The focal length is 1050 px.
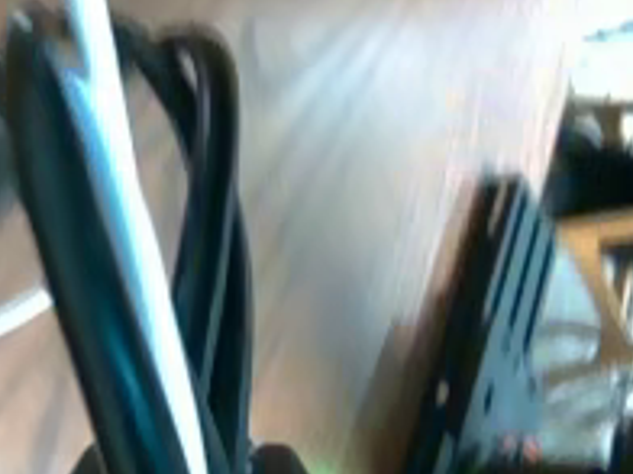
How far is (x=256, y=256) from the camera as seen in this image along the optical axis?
441 mm

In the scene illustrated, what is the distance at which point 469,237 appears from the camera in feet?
2.006

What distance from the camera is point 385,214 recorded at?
536mm

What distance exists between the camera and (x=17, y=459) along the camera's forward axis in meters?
0.331

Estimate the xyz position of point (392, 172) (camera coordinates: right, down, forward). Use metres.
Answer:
(0.037, -0.034, 0.546)

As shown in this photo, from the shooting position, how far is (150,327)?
7.5cm

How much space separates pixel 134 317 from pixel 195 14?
1.195 ft

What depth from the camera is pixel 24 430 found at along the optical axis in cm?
33.4

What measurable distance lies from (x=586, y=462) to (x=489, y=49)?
28.6 centimetres

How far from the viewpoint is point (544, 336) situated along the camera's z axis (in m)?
0.623

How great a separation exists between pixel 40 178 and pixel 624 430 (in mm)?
416

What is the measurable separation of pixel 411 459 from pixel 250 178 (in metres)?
0.164

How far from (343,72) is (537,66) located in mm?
252

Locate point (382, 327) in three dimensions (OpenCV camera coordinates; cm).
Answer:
(3.0, 4.3, 52.2)

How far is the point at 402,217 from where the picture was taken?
1.807 ft

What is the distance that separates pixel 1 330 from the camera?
325mm

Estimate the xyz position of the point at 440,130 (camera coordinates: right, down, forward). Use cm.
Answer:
(6.7, -6.1, 59.6)
